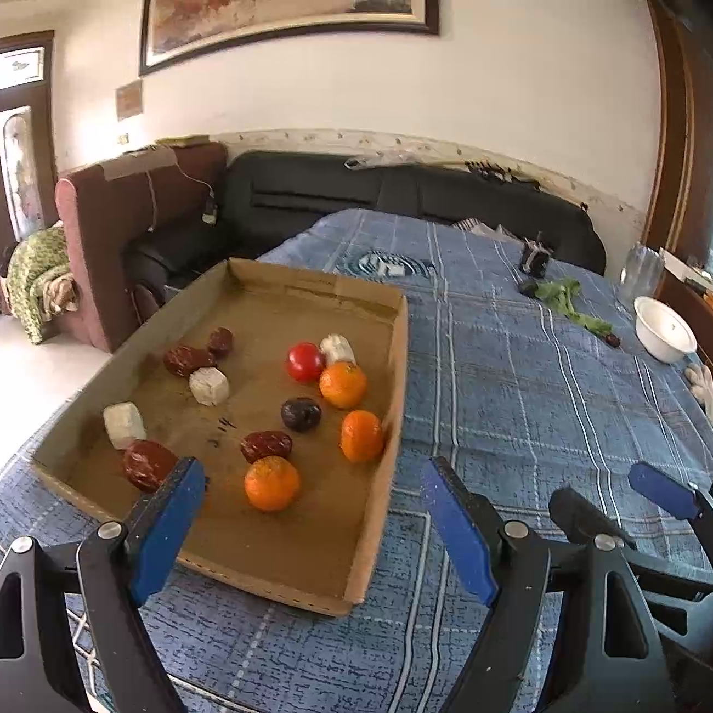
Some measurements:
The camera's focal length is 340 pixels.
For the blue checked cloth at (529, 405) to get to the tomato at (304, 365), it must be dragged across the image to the left.
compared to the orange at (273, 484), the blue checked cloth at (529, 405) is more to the right in this shot.
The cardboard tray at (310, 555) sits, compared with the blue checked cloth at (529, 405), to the left in the photo.
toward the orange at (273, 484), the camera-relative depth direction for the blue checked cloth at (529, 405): closer
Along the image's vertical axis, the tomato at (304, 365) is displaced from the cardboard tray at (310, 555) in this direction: up.
